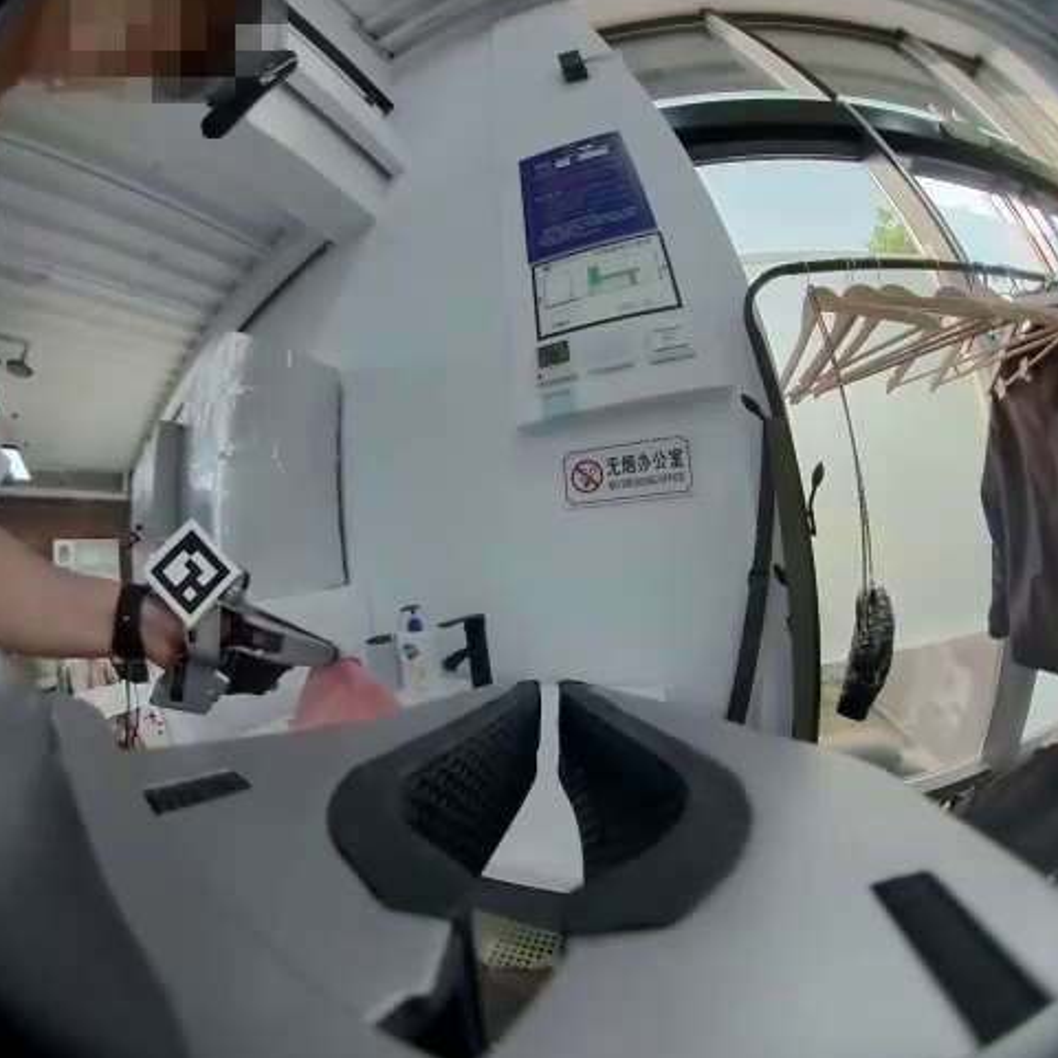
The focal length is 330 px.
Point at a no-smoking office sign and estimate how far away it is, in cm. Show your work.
Pixel: (630, 474)
Opposite edges: (563, 478), (692, 464)
Size in the image = sqrt((692 - 563)^2 + (478 - 464)^2) = 130 px
Actual size ≈ 25.5 cm
Depth = focal length * actual size / size in the image = 330 * 25.5 / 130 = 64.7 cm
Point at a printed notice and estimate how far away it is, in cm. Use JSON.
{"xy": [601, 238], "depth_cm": 61.7}
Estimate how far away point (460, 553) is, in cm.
75.4
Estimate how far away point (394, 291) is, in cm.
87.3
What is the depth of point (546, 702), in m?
0.59
